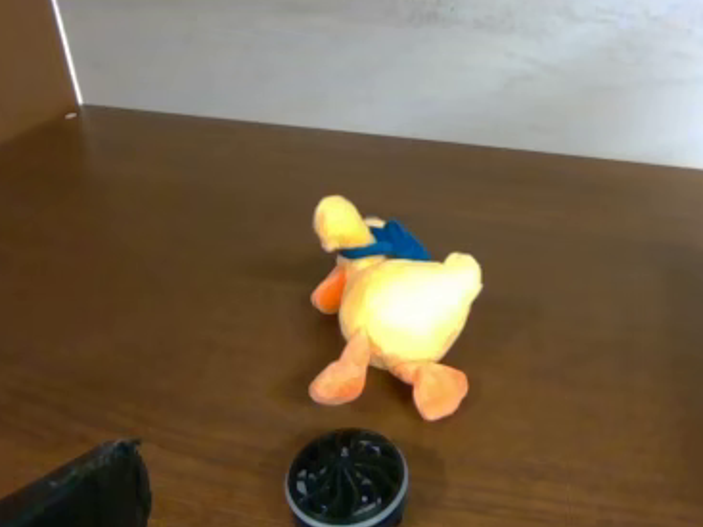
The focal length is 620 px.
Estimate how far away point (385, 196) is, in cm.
52.8
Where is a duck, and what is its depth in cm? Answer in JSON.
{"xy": [395, 307], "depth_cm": 32.0}
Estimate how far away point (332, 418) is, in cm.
32.2
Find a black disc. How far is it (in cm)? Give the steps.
Pixel: (345, 480)
Edges: (287, 503), (409, 477)
Size in the image = sqrt((409 - 287)^2 + (503 - 477)^2) = 125 px
Physical size ≈ 5.1 cm
Distance = focal length * physical size / size in the image = 620 * 5.1 / 125 = 25.3 cm
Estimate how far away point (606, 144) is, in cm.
59.8
